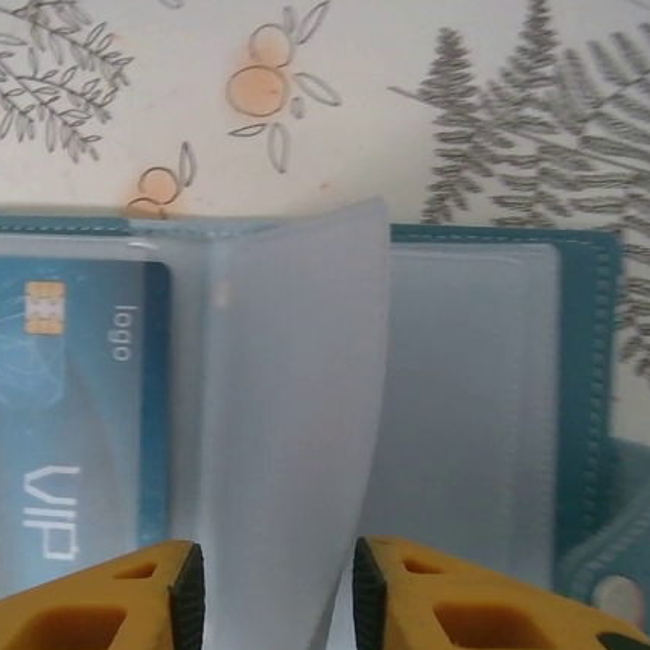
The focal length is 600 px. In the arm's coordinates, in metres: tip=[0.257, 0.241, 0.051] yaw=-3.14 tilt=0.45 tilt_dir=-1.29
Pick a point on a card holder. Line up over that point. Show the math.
Card holder: pixel (457, 382)
Spot straight below the gripper: (296, 518)
Offset right in the picture ~ 0.033 m
Offset up in the picture ~ 0.027 m
Picture right, in the arm's axes = (cos(yaw), sin(yaw)) = (cos(-3.14), sin(-3.14)) = (-1.000, -0.002)
Picture up, in the arm's axes = (-sin(yaw), cos(yaw)) = (0.002, -1.000)
Move = offset right * picture right + offset up * picture up = 0.033 * (-1.000, -0.002) + 0.027 * (0.002, -1.000) = (-0.033, -0.027) m
New position = tip + move = (0.257, 0.241) + (-0.033, -0.027) = (0.224, 0.214) m
Length of the move = sqrt((-0.033)**2 + (-0.027)**2) = 0.043 m
Already lined up (within 0.02 m)? 0.043 >= 0.02, so no
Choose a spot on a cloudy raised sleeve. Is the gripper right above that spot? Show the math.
Cloudy raised sleeve: pixel (282, 443)
Spot straight below the gripper: (296, 518)
Offset right in the picture ~ -0.003 m
Offset up in the picture ~ 0.015 m
Picture right, in the arm's axes = (cos(yaw), sin(yaw)) = (cos(-3.14), sin(-3.14)) = (-1.000, -0.002)
Picture up, in the arm's axes = (-sin(yaw), cos(yaw)) = (0.002, -1.000)
Move = offset right * picture right + offset up * picture up = -0.003 * (-1.000, -0.002) + 0.015 * (0.002, -1.000) = (0.003, -0.015) m
New position = tip + move = (0.257, 0.241) + (0.003, -0.015) = (0.260, 0.226) m
Length of the move = sqrt(0.003**2 + (-0.015)**2) = 0.015 m
Lined up (within 0.02 m)? 0.015 < 0.02, so yes
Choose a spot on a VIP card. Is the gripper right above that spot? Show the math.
VIP card: pixel (38, 399)
Spot straight below the gripper: (296, 518)
Offset right in the picture ~ -0.056 m
Offset up in the picture ~ 0.023 m
Picture right, in the arm's axes = (cos(yaw), sin(yaw)) = (cos(-3.14), sin(-3.14)) = (-1.000, -0.002)
Picture up, in the arm's axes = (-sin(yaw), cos(yaw)) = (0.002, -1.000)
Move = offset right * picture right + offset up * picture up = -0.056 * (-1.000, -0.002) + 0.023 * (0.002, -1.000) = (0.056, -0.023) m
New position = tip + move = (0.257, 0.241) + (0.056, -0.023) = (0.313, 0.218) m
Length of the move = sqrt(0.056**2 + (-0.023)**2) = 0.061 m
Lined up (within 0.02 m)? 0.061 >= 0.02, so no
